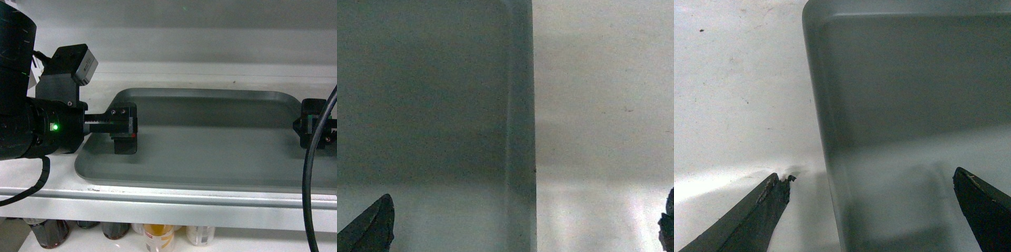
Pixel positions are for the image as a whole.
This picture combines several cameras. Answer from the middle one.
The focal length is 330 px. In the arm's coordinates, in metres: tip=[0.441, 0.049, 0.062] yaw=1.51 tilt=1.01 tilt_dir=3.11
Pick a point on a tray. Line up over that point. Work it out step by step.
Tray: at (375, 72)
Spot straight below the gripper: (524, 213)
Offset right in the picture ≈ -0.067 m
Offset up in the picture ≈ 0.064 m
Picture right, in the arm's axes = (cos(yaw), sin(yaw)) = (cos(1.51), sin(1.51)) = (0.061, 0.998)
Picture up, in the arm's axes = (-sin(yaw), cos(yaw)) = (-0.998, 0.061)
Move = offset right · picture right + offset up · picture up = -0.067 · (0.061, 0.998) + 0.064 · (-0.998, 0.061) = (-0.068, -0.063) m
Target = tip + move = (0.441, 0.049) + (-0.068, -0.063) = (0.373, -0.014) m
Length of the move = √((-0.068)² + (-0.063)²) = 0.093 m
Already lined up (within 0.02 m)? 0.093 ≥ 0.02, so no
